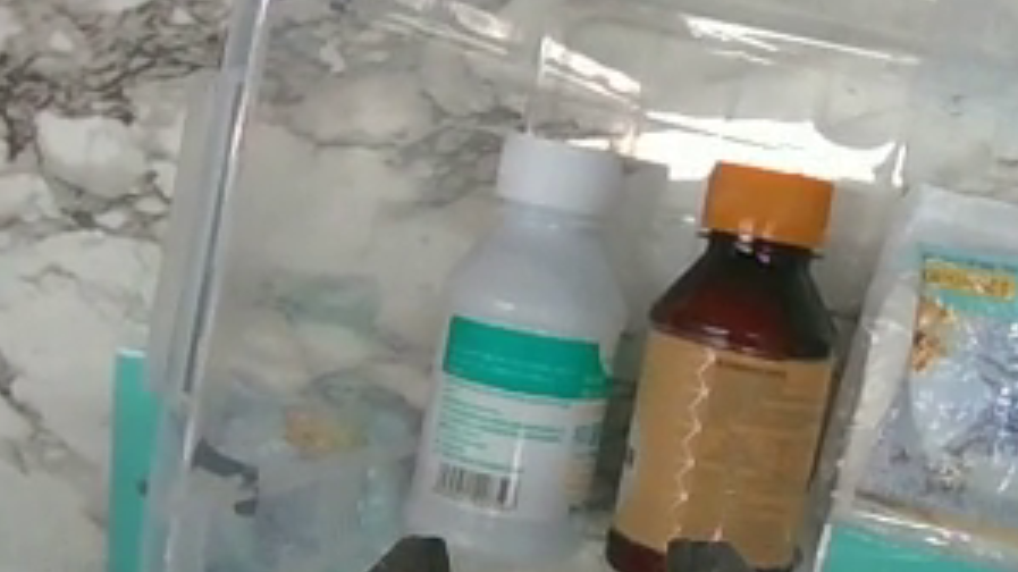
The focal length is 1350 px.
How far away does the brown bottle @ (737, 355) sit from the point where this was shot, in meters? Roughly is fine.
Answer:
I'd say 0.30 meters.
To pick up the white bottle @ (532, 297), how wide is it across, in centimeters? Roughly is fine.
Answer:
About 4 centimeters.
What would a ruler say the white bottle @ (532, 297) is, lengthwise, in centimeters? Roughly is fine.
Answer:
Around 10 centimeters long.
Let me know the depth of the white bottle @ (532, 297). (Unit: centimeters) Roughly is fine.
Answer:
Somewhere near 31 centimeters.
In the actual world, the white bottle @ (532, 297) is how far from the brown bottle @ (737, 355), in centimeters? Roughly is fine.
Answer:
Looks like 5 centimeters.
